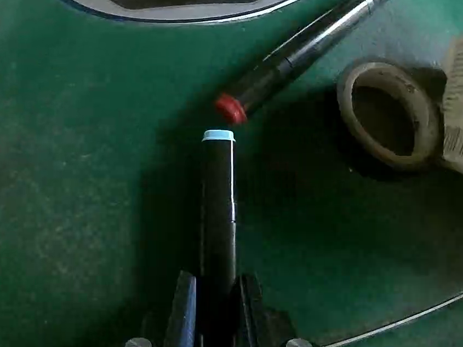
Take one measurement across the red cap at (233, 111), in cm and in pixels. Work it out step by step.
True size ≈ 1.7 cm
Endpoints: (218, 96), (244, 122)
Apparent size = √((244 - 218)² + (122 - 96)²) = 37 px
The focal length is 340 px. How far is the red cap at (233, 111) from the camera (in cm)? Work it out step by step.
Depth = focal length × true size / apparent size = 340 × 1.7 / 37 = 15.6 cm
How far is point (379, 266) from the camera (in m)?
0.156
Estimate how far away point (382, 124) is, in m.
0.172
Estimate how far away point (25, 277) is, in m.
0.151
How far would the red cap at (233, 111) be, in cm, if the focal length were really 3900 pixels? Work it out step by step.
Depth = focal length × true size / apparent size = 3900 × 1.7 / 37 = 179.2 cm
